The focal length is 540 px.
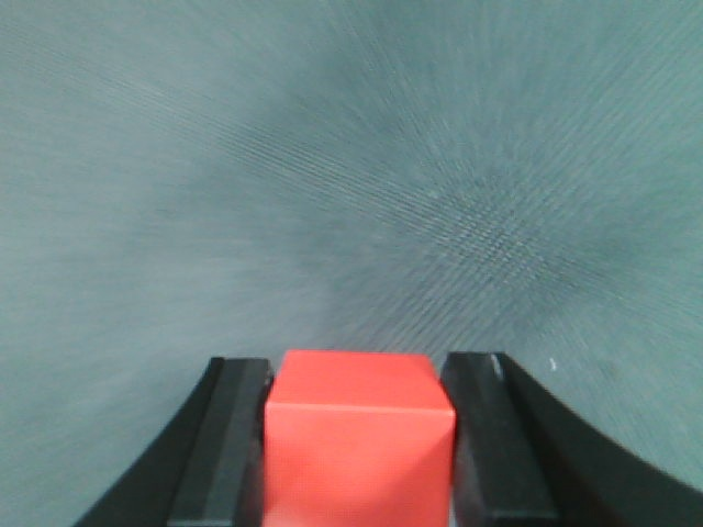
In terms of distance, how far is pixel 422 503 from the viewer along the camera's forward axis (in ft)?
0.325

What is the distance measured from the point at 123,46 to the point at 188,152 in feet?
0.109

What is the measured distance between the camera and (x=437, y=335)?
14.0cm

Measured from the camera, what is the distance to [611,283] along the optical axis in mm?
138

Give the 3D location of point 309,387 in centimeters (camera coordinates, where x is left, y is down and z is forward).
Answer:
(0.8, 2.7, 10.2)

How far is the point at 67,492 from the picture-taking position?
0.145m

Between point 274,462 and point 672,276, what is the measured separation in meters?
0.107

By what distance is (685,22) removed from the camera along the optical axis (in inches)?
5.42

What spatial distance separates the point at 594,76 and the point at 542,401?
3.50 inches

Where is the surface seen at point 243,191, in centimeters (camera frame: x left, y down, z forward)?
(2.9, -1.4, 14.4)

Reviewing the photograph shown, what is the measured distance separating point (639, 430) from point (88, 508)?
0.498ft

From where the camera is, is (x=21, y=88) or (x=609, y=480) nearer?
(x=609, y=480)

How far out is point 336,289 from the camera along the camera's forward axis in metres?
0.142

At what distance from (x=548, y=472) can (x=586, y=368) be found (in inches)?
2.60

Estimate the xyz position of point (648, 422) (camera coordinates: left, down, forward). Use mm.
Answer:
(-74, 44, 137)

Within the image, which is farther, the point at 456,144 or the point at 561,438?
the point at 456,144

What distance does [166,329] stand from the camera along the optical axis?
0.474 ft

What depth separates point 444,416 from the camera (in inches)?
3.74

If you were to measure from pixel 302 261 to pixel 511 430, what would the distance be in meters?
0.071

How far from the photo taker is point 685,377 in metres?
0.137

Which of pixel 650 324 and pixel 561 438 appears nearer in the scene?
pixel 561 438
